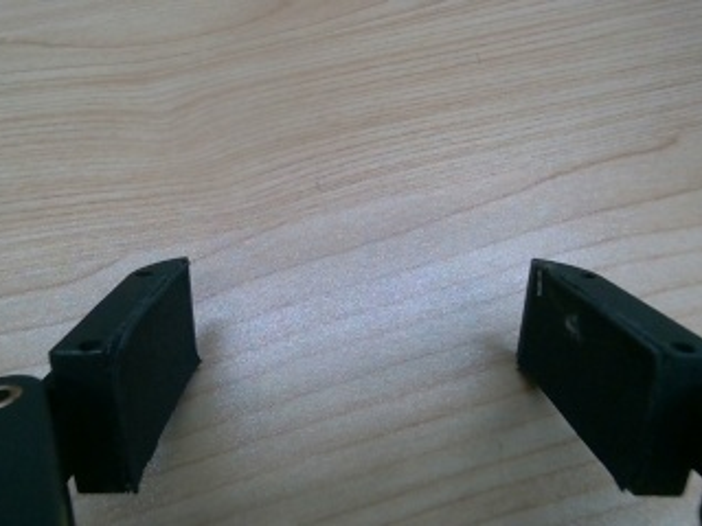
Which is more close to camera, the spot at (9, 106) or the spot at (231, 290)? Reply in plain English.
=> I'd say the spot at (231, 290).
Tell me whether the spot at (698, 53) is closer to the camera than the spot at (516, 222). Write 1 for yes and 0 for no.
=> 0
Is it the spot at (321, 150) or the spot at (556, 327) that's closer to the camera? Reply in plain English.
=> That would be the spot at (556, 327).
